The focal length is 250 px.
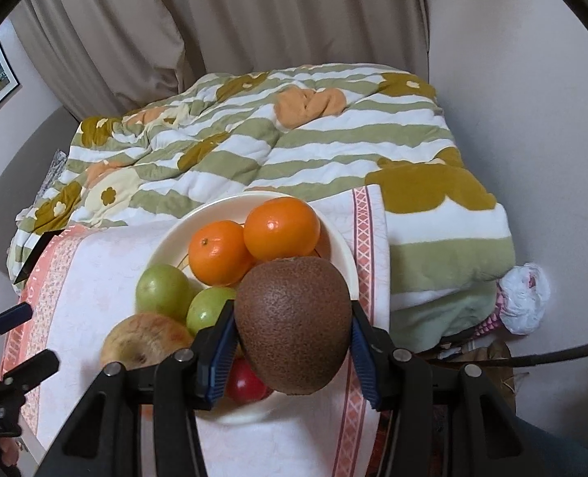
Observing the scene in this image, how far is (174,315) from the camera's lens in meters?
0.19

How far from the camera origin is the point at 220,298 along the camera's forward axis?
6.32 inches

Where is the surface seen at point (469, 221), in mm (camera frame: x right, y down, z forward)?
(255, -26, 299)

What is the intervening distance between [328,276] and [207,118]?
91.0 cm

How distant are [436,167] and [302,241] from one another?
0.32m

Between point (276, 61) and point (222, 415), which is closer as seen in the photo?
point (222, 415)

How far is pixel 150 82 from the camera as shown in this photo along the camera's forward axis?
1.00 metres

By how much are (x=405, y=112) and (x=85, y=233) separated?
0.82 metres

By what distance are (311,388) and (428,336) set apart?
45.9 centimetres

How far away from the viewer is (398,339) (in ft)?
1.52

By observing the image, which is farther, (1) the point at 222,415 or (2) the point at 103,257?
(2) the point at 103,257

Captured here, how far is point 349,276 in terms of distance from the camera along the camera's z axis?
17.3cm

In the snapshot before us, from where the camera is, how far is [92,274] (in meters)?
0.28

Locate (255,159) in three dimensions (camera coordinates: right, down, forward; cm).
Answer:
(-9.7, -19.8, 60.3)

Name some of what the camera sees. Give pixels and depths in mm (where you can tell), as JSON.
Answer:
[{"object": "cream bowl", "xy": [342, 251], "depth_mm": 185}, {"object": "white plastic bag", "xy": [526, 296]}, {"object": "brown kiwi", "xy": [294, 326], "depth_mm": 90}]

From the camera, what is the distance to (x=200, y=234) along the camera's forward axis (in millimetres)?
202

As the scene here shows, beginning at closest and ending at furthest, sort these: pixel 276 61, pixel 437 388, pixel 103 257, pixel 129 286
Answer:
pixel 437 388
pixel 129 286
pixel 103 257
pixel 276 61

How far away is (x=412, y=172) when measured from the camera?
1.233 ft
